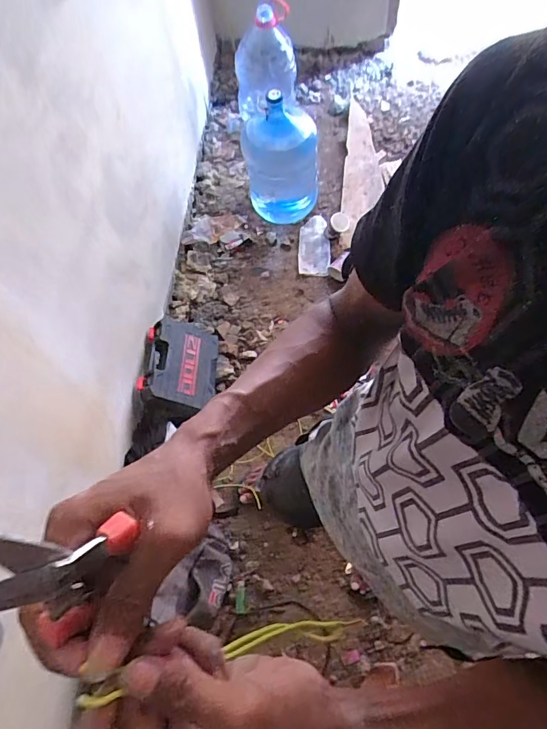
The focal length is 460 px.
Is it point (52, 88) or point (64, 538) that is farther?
point (52, 88)

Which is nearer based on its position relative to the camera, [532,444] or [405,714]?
[532,444]

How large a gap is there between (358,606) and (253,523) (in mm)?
361

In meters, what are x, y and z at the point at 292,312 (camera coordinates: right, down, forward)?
(0.070, -0.188, 1.667)

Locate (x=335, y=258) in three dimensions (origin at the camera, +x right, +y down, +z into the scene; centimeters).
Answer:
(22.6, -38.6, 168.1)

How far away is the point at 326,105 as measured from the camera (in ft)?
6.419

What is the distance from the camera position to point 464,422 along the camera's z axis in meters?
0.270

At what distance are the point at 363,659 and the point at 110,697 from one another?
1.197 metres

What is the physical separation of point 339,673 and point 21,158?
141.4 centimetres

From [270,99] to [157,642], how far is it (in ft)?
5.114

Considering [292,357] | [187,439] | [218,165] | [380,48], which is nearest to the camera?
[187,439]

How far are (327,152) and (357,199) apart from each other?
249 millimetres

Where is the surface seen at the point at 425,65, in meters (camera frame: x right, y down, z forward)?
(0.696, -1.366, 2.106)

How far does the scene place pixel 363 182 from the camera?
1.820m

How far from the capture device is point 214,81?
198.8 cm

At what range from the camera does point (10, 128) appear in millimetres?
881

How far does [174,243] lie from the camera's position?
5.362 ft

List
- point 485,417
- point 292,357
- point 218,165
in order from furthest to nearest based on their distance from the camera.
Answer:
1. point 218,165
2. point 292,357
3. point 485,417

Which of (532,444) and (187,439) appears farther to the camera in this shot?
(187,439)

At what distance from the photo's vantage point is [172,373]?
54.47 inches

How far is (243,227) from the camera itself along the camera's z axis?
5.894ft

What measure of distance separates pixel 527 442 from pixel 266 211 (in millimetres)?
1625

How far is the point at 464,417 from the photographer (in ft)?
0.883
